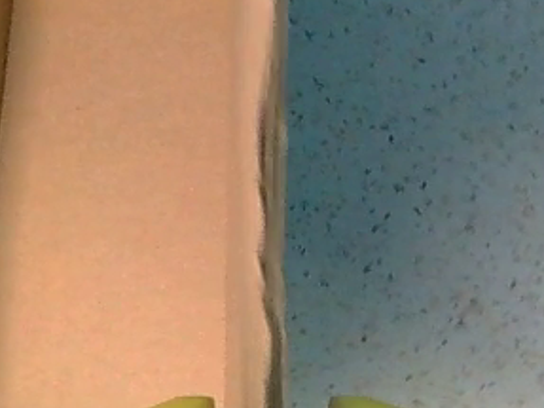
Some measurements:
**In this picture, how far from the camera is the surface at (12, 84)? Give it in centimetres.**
roughly 36.5 cm

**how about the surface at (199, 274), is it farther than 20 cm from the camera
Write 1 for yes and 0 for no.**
1

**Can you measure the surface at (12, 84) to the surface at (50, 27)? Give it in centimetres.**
roughly 3.4 cm

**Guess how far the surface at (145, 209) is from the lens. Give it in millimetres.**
roughly 326 mm

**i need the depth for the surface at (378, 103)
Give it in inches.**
roughly 12.2 in

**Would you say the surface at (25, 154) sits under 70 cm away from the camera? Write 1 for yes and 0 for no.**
1

